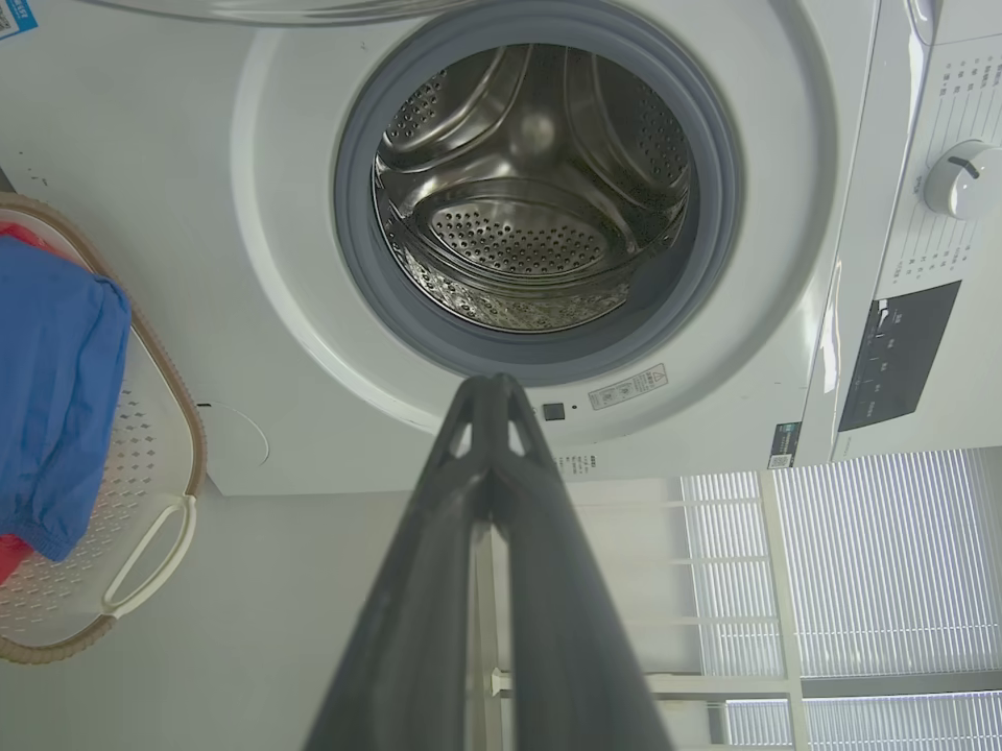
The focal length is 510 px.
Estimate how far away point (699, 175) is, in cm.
41.1
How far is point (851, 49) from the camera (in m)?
0.35
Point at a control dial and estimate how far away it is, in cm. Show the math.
Position in the image: (970, 175)
Endpoints: (955, 217), (981, 140)
Size in the image = √((981 - 955)² + (217 - 140)²) = 81 px
Actual size ≈ 5.9 cm
Depth = focal length · actual size / size in the image = 510 · 5.9 / 81 = 37.1 cm
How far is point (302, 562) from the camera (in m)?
0.91
